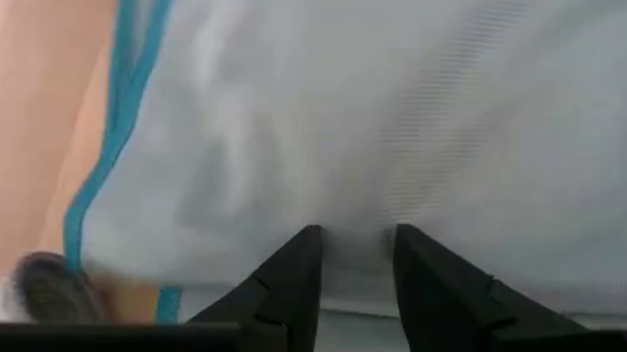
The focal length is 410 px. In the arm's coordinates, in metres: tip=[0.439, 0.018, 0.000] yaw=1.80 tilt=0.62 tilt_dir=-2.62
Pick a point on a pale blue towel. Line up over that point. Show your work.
Pale blue towel: at (355, 230)
Going straight down, the gripper lands at: (362, 250)
Gap right in the picture: about -0.002 m
Gap up in the picture: about 0.007 m
Picture right, in the arm's axes = (cos(yaw), sin(yaw)) = (cos(1.80), sin(1.80)) = (-0.227, 0.974)
Picture up, in the arm's axes = (-sin(yaw), cos(yaw)) = (-0.974, -0.227)
Move = gap right * picture right + gap up * picture up = -0.002 * (-0.227, 0.974) + 0.007 * (-0.974, -0.227) = (-0.006, -0.004) m
Goal = tip + move = (0.439, 0.018) + (-0.006, -0.004) = (0.433, 0.014) m
Distance to move = sqrt((-0.006)^2 + (-0.004)^2) = 0.007 m
Already lined up (within 0.02 m)? 0.007 < 0.02, so yes
